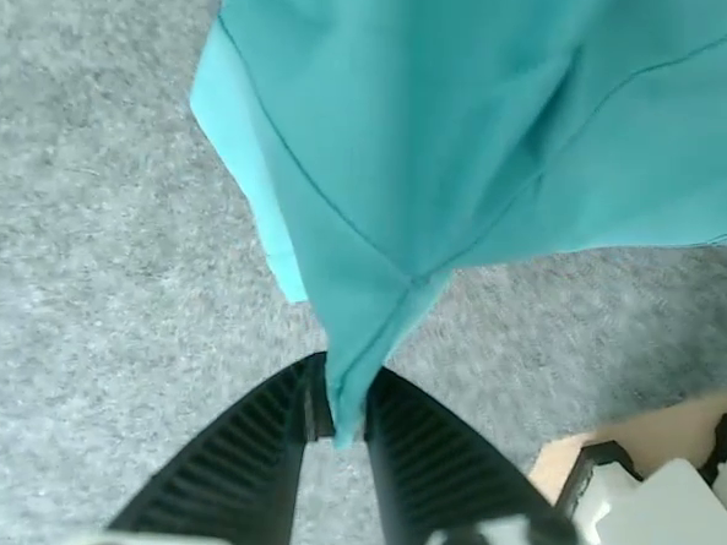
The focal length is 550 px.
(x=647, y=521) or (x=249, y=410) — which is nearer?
(x=249, y=410)

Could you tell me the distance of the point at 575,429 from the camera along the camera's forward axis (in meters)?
0.208

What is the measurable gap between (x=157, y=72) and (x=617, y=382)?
18.7 cm

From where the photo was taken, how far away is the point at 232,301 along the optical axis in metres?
0.193

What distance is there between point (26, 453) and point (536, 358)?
0.200 m

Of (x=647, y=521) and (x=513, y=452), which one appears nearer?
(x=647, y=521)

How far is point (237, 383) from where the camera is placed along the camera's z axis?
20.6 cm

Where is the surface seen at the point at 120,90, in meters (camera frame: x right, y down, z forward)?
(-0.073, -0.055, 0.169)

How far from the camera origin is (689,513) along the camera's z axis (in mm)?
187

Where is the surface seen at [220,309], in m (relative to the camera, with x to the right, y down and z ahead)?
(-0.050, 0.013, 0.195)

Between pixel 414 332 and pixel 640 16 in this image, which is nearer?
pixel 640 16

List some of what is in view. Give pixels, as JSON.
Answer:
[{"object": "teal shirt", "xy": [472, 139]}]

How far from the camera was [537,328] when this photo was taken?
0.635 ft

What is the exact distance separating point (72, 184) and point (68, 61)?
37 millimetres

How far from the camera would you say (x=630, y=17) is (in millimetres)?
149

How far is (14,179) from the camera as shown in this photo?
0.590 feet

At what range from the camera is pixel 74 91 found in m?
0.170

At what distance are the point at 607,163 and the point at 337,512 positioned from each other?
0.167 metres
